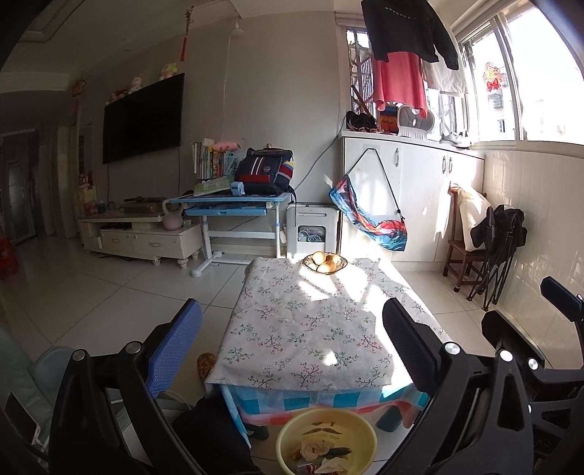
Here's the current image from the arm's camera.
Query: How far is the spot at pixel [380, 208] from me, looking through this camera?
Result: roughly 1.5 metres
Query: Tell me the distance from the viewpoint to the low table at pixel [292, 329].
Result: roughly 0.5 metres
